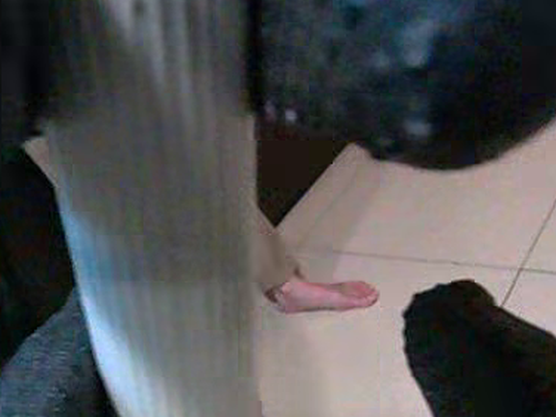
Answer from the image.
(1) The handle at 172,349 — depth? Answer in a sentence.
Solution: It's 64 millimeters away.
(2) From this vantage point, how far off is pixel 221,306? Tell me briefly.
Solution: Approximately 64 millimeters.
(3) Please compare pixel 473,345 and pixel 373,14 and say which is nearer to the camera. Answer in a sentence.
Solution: The closer one is pixel 373,14.
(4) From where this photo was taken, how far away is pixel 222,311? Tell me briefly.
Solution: Maybe 65 millimeters.
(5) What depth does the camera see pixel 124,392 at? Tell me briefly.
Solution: Roughly 69 millimeters from the viewpoint.
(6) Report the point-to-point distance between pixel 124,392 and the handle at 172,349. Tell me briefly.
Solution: roughly 10 millimeters
